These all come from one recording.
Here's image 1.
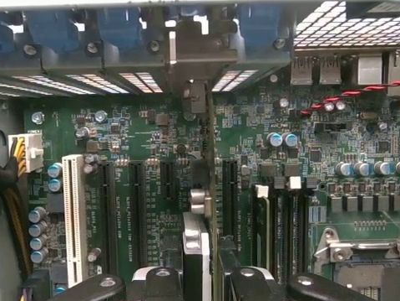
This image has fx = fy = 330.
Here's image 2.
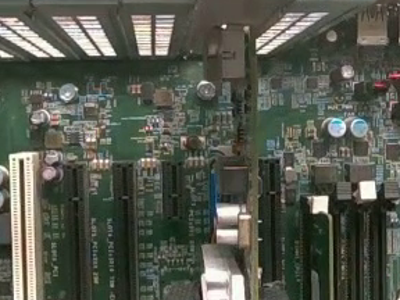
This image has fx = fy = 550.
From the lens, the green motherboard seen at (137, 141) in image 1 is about 217 millimeters away.
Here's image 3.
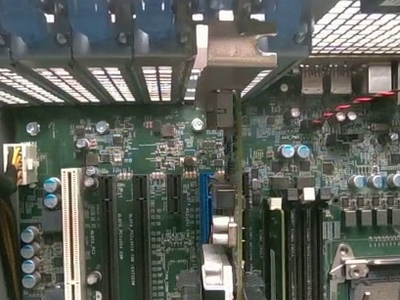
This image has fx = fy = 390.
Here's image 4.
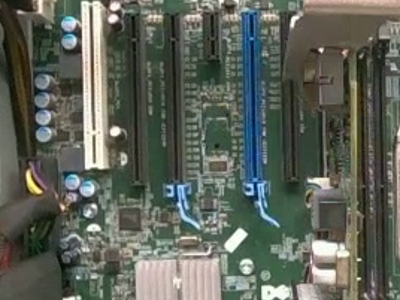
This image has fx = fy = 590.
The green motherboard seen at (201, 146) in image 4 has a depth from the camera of 319 millimeters.
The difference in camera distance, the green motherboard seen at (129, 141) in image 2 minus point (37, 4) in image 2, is 110 millimeters.
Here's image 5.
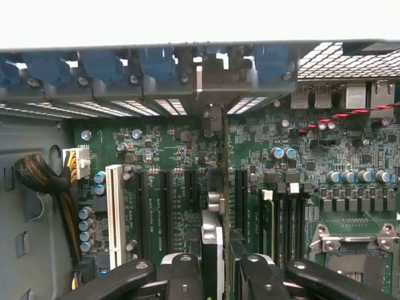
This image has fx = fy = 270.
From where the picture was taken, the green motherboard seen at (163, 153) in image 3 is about 240 millimeters away.
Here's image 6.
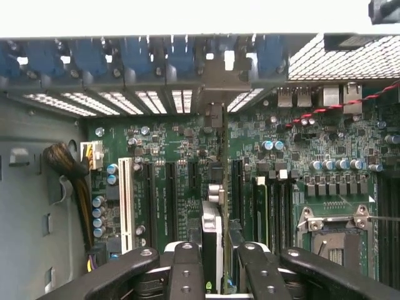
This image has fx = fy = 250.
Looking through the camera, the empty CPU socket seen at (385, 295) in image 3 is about 245 millimeters away.
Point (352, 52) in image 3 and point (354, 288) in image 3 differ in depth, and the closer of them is point (352, 52) in image 3.
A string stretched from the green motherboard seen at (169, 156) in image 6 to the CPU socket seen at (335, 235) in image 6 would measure 177 millimeters.
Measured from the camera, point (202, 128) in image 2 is 237 millimeters away.
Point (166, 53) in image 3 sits 133 millimeters from the camera.
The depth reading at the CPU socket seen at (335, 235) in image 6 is 236 millimeters.
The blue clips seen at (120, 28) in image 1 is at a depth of 94 millimeters.
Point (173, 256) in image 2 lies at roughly 238 millimeters from the camera.
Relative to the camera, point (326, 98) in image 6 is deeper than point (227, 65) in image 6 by 85 millimeters.
